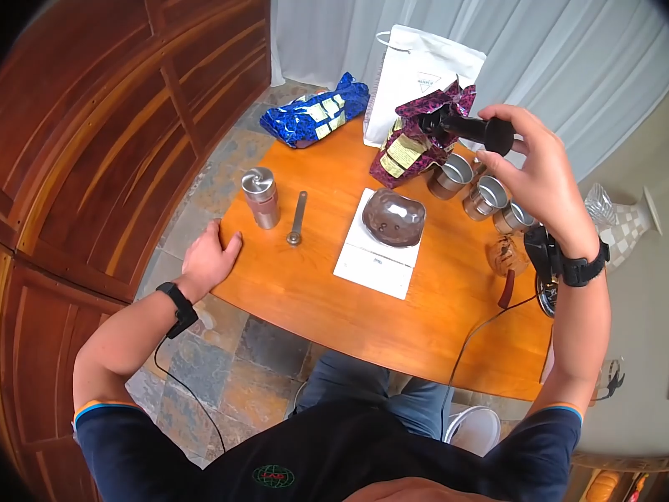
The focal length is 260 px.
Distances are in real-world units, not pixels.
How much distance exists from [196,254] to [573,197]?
20.01 inches

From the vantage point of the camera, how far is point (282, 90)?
1.62 meters

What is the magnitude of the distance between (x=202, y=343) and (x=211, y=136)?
3.814 feet

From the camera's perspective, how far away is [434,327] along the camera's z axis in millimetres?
425

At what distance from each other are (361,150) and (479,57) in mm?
337

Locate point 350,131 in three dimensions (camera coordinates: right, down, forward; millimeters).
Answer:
(35, -283, 565)

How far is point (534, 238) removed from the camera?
0.690 feet

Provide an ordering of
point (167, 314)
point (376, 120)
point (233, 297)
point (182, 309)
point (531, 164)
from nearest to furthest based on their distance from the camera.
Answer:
point (531, 164)
point (167, 314)
point (182, 309)
point (233, 297)
point (376, 120)

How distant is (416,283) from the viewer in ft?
1.50

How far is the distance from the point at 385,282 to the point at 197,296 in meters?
0.31

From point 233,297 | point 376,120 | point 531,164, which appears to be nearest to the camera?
point 531,164

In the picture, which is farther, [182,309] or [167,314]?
[182,309]

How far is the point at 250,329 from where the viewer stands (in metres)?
1.09

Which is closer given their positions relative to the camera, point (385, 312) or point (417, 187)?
point (385, 312)

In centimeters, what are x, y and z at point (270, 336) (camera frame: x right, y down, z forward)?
(-29.0, 38.2, 108.8)

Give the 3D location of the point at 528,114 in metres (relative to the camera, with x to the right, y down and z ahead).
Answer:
(0.174, -0.126, 0.160)

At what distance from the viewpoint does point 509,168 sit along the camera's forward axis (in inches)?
7.70

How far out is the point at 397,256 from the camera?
44.7 centimetres

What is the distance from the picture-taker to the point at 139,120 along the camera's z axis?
2.441ft

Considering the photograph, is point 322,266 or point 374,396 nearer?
point 322,266

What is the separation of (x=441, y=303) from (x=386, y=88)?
42.4 cm

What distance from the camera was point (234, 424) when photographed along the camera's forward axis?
35.88 inches

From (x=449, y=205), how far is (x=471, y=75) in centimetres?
29.3
